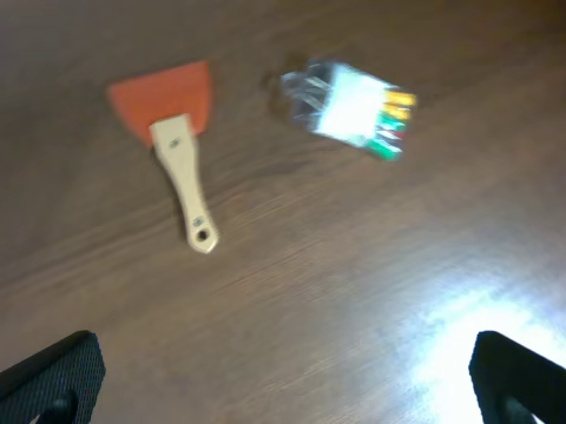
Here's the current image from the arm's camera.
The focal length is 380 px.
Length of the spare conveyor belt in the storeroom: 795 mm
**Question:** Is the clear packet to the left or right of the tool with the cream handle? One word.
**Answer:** Right

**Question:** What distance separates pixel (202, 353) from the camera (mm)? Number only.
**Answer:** 354

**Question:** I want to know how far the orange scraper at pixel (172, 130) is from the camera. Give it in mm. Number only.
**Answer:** 355

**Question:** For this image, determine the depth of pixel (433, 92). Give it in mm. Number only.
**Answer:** 397

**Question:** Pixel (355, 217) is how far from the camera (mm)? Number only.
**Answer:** 377

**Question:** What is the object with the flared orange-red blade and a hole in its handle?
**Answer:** It looks like a scraper or putty knife.

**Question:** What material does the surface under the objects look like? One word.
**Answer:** Wood

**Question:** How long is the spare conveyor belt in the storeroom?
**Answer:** The spare conveyor belt is 795 mm long.

